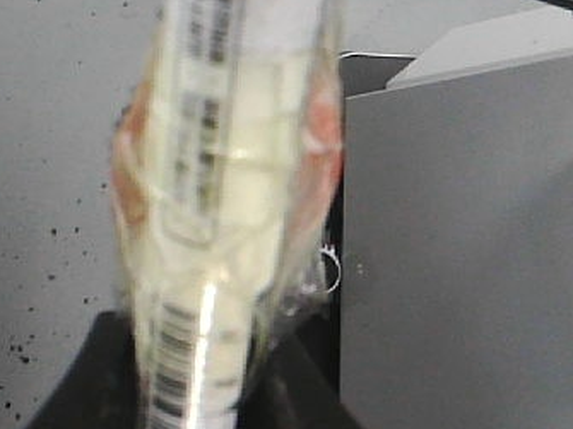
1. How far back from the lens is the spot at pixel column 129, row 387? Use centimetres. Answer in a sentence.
The distance from the camera to the spot at pixel column 129, row 387 is 9.3 cm.
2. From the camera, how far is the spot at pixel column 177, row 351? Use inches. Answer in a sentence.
The range from the camera to the spot at pixel column 177, row 351 is 3.7 in.
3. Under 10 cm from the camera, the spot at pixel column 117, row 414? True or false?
True
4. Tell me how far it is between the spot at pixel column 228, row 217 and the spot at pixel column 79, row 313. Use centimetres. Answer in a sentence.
A string stretched from the spot at pixel column 228, row 217 to the spot at pixel column 79, row 313 would measure 96.5 cm.
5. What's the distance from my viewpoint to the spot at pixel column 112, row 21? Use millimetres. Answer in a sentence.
Seen from the camera, the spot at pixel column 112, row 21 lies at a depth of 1044 mm.
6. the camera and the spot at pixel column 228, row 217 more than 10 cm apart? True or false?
False
